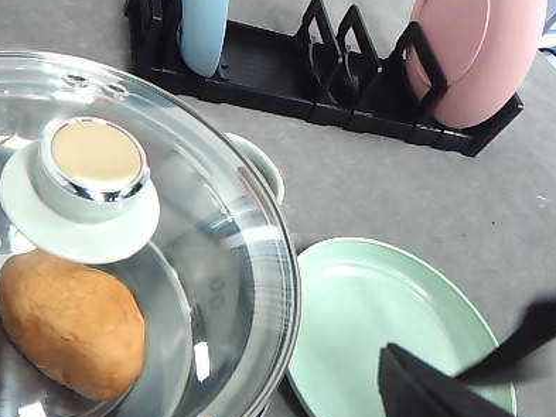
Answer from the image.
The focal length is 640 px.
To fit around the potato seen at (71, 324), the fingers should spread 6.1 centimetres.
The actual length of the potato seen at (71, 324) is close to 9.2 centimetres.
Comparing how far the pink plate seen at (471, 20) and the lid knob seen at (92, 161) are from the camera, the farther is the pink plate.
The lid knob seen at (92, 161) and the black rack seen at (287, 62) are 48.8 centimetres apart.
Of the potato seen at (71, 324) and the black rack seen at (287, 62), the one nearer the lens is the potato.
